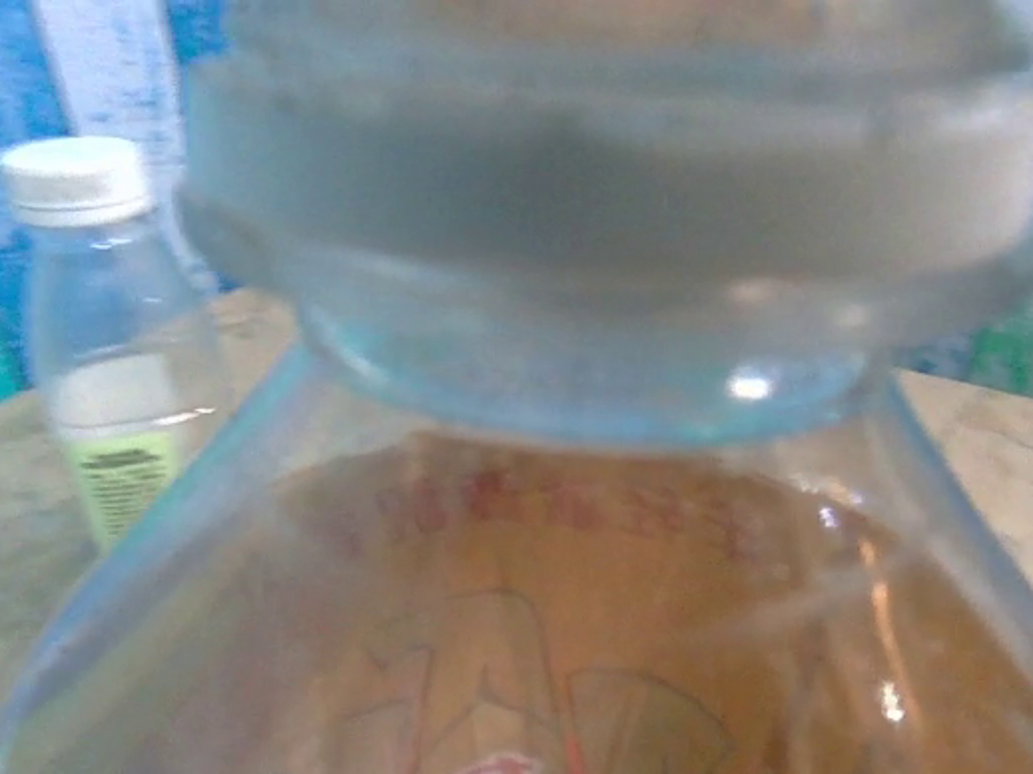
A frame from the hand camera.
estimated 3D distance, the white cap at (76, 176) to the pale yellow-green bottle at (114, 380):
6.2cm
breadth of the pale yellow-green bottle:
5.6cm
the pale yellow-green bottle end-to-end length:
11.3cm
